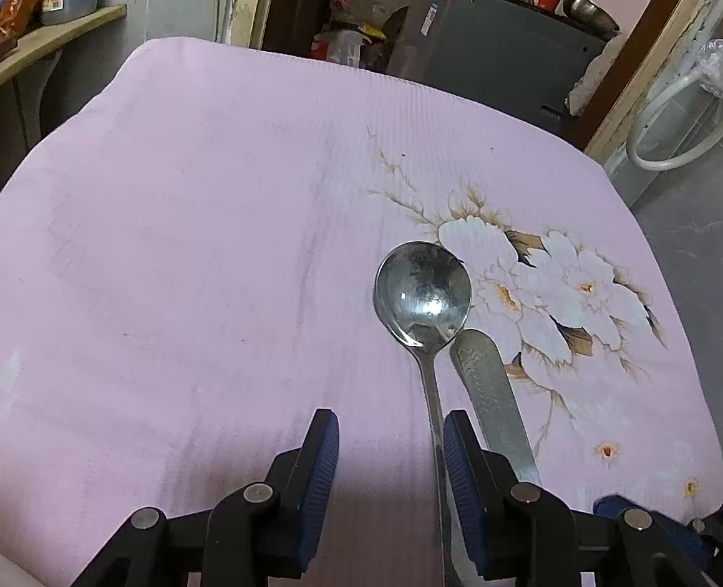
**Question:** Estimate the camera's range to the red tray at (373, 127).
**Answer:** not in frame

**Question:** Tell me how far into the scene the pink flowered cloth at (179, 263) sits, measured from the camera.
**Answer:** 14.9 cm

